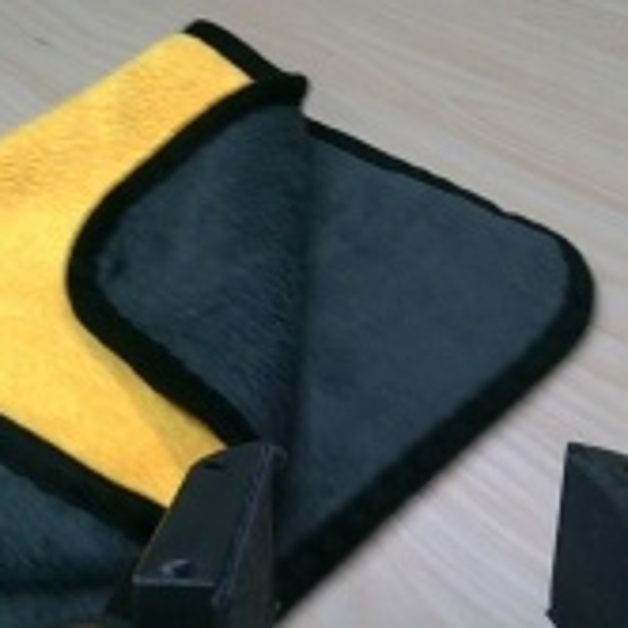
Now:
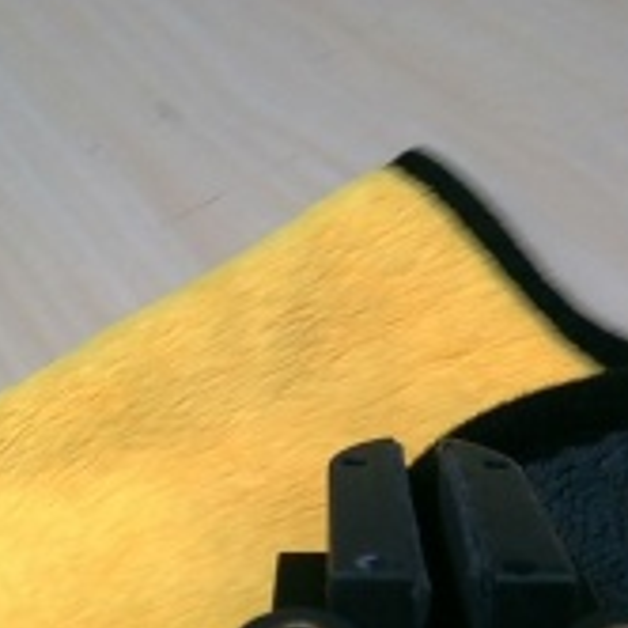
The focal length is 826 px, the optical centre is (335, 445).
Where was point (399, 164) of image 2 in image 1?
[186, 31]
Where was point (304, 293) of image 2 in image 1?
[128, 102]
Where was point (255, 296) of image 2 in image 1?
[98, 107]
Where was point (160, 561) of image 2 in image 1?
[49, 244]
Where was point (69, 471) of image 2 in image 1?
out of view
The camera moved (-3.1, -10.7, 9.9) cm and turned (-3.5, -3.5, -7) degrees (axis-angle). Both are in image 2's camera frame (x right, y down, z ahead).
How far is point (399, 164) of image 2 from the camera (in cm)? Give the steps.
Match in image 1: (186, 31)
Lens distortion: small
Without the rotation = (186, 31) rotated by (3.5, 3.5, 7) degrees = (289, -43)
Disparity in y = -43 − 164 = -207 px
Pixels from centre = -43 − 445 = -488 px
Depth = (focal length × move down − pixels from centre × move ahead) / disparity = (826 × (-10.7) − (-488) × 9.9) / (-207) = (-8838.2 − (-4831.2)) / (-207) = -4007 / (-207) = 19.4 cm
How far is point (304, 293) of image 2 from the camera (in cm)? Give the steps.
Match in image 1: (128, 102)
Lens distortion: small
Without the rotation = (128, 102) rotated by (3.5, 3.5, 7) degrees = (223, 26)
Disparity in y = 26 − 293 = -267 px
Pixels from centre = 26 − 445 = -419 px
Depth = (focal length × move down − pixels from centre × move ahead) / disparity = (826 × (-10.7) − (-419) × 9.9) / (-267) = (-8838.2 − (-4148.1)) / (-267) = -4690.1 / (-267) = 17.6 cm
